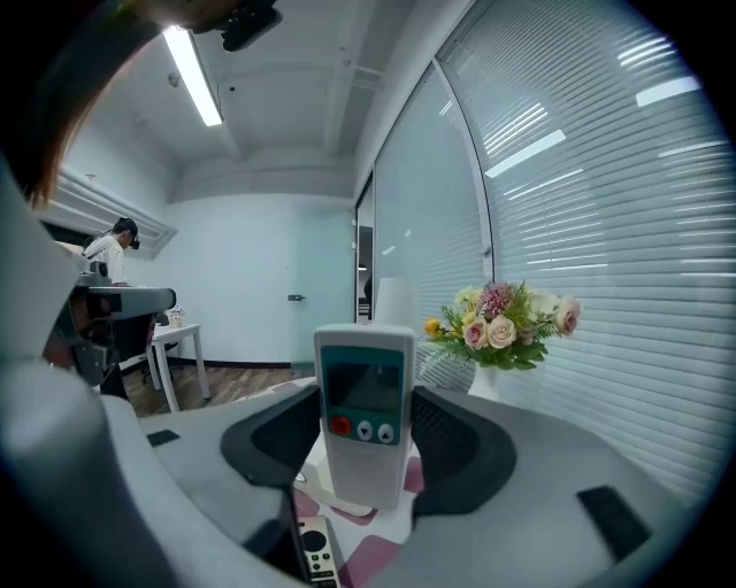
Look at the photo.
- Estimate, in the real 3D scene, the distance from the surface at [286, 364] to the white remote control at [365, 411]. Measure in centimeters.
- 254.4 centimeters.
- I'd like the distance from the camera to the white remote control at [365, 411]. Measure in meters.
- 0.082 meters.
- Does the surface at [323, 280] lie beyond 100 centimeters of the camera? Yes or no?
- Yes.
